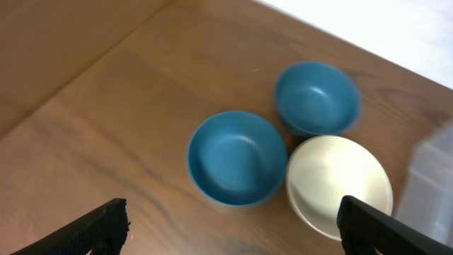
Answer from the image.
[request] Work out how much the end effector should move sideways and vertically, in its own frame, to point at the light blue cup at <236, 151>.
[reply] right 0.7 inches / down 6.6 inches
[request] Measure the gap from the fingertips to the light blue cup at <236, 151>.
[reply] 14.0 inches
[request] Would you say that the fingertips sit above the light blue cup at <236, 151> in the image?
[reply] no
